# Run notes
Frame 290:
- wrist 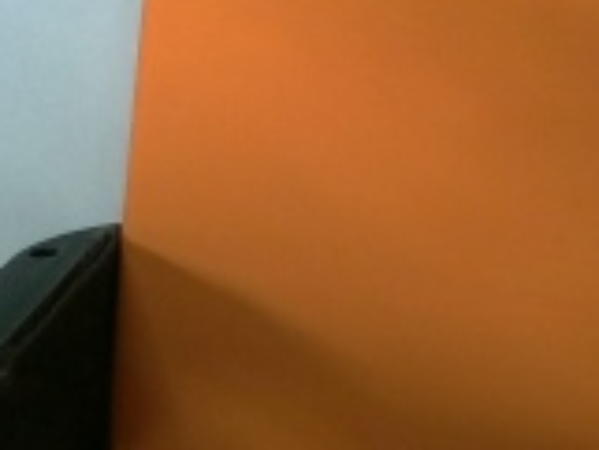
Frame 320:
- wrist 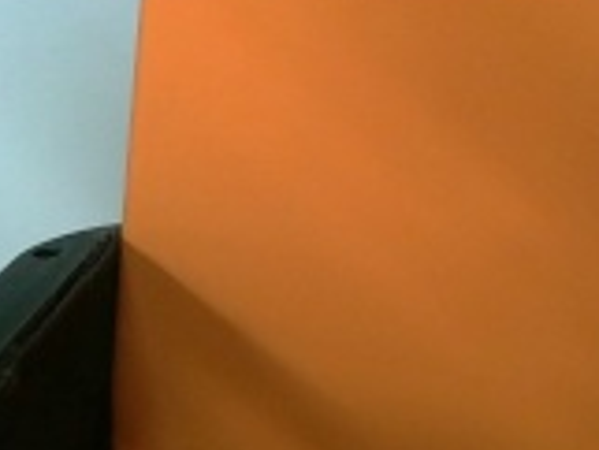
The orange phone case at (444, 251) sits eight centimetres from the camera.
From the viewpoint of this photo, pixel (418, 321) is eight centimetres away.
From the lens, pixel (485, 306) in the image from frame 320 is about eight centimetres away.
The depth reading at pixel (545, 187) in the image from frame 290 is eight centimetres.
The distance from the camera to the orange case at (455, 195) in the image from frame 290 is eight centimetres.
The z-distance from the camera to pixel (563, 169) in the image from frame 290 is eight centimetres.
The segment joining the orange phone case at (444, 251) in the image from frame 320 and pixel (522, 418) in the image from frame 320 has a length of two centimetres.
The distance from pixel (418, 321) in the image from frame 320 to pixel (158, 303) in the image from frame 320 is three centimetres.
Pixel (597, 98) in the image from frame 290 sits eight centimetres from the camera.
